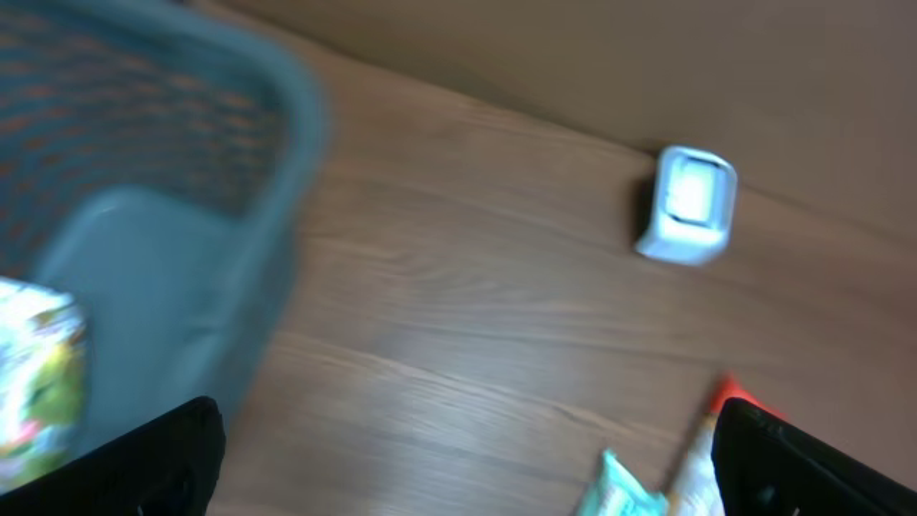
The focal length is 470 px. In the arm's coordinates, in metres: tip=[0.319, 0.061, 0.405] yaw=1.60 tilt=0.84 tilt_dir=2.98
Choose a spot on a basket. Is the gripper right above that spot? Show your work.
Basket: at (164, 115)
Going straight down, the gripper lands at: (372, 433)
Gap right in the image ≈ -0.183 m
Gap up in the image ≈ 0.223 m
Image right, in the arm's axes = (cos(yaw), sin(yaw)) = (cos(1.60), sin(1.60)) = (-0.029, 1.000)
Image up, in the arm's axes = (-sin(yaw), cos(yaw)) = (-1.000, -0.029)
Move = gap right × image right + gap up × image up = -0.183 × (-0.029, 1.000) + 0.223 × (-1.000, -0.029) = (-0.218, -0.189) m
Goal = tip + move = (0.319, 0.061) + (-0.218, -0.189) = (0.101, -0.128) m
Distance to move = √((-0.218)² + (-0.189)²) = 0.289 m
Lined up (within 0.02 m)? 0.289 ≥ 0.02, so no
